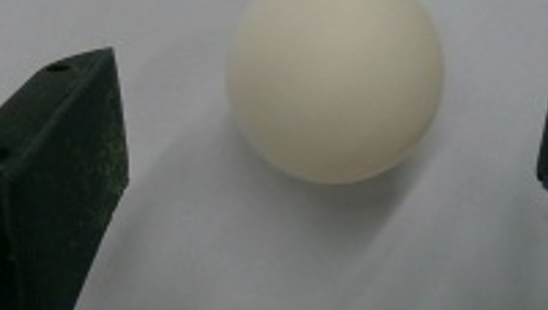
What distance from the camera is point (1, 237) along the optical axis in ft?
0.25

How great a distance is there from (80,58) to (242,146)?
1.52 inches

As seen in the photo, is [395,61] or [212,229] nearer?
[395,61]

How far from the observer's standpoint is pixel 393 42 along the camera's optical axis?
0.316ft

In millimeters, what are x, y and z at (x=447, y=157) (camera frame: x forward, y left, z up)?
(127, -38, -1)

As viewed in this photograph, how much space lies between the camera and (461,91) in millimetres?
133

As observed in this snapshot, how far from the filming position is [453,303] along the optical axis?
0.12 meters

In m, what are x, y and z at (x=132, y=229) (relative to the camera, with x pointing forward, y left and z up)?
(0.118, 0.027, -0.014)

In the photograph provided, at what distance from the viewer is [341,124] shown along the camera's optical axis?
0.10 meters

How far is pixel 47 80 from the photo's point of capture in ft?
0.31

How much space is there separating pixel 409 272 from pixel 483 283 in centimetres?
1.5

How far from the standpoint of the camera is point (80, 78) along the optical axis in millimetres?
93

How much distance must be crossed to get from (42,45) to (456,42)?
0.09 meters

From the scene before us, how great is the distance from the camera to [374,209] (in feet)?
0.40

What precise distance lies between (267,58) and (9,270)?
0.05m

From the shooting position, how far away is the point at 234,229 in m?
0.12

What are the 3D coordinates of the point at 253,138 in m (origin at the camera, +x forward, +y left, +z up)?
(0.106, 0.004, 0.003)

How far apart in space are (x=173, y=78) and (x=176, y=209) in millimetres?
29

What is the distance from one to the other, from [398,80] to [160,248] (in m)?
0.06

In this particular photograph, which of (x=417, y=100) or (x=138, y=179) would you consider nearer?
(x=417, y=100)
